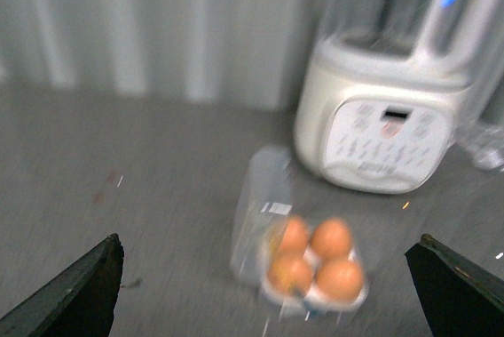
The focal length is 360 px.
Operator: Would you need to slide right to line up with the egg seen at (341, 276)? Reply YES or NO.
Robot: YES.
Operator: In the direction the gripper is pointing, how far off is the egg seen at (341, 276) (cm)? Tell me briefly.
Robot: Roughly 14.5 centimetres ahead of the tips.
